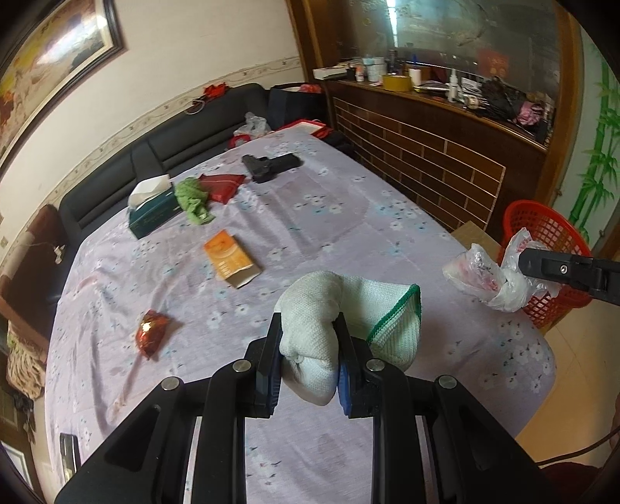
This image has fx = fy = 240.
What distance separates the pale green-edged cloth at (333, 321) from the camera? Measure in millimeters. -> 104
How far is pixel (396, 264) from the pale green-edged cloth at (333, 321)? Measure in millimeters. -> 215
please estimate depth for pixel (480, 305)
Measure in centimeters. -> 22.7
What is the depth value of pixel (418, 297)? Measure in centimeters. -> 12.6
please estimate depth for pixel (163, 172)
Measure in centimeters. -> 122.2
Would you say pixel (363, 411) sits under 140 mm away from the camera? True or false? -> True.
